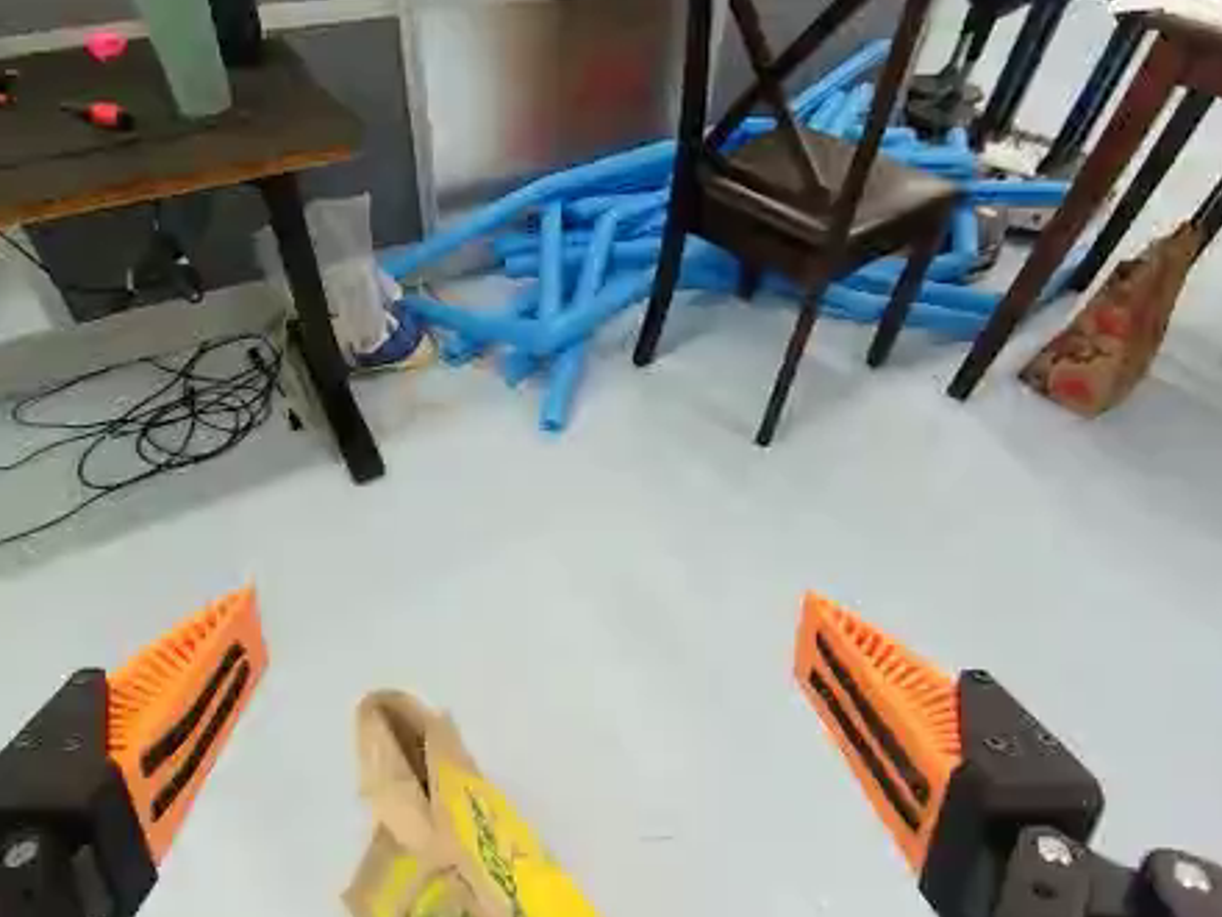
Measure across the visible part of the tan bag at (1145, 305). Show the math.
Physical size ~ 48.0 cm
Opposite edges: (1055, 402), (1202, 246)
Apparent size = sqrt((1202 - 1055)**2 + (402 - 246)**2) = 214 px
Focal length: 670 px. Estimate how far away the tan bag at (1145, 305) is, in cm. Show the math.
Distance from the camera = focal length * physical size / apparent size = 670 * 48.0 / 214 = 150.3 cm
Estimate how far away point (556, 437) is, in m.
1.420
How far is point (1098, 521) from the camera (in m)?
1.299
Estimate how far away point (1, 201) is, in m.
0.737
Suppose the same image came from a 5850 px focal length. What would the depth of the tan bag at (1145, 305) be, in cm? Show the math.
Distance from the camera = focal length * physical size / apparent size = 5850 * 48.0 / 214 = 1312.1 cm
